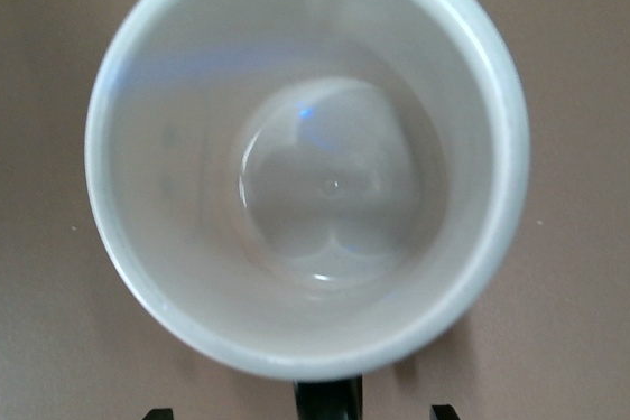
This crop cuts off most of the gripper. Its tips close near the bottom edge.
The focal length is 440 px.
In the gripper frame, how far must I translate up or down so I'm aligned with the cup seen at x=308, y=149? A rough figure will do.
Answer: Up 10 centimeters.
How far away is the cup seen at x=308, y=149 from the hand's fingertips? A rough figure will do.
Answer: 10 centimeters.
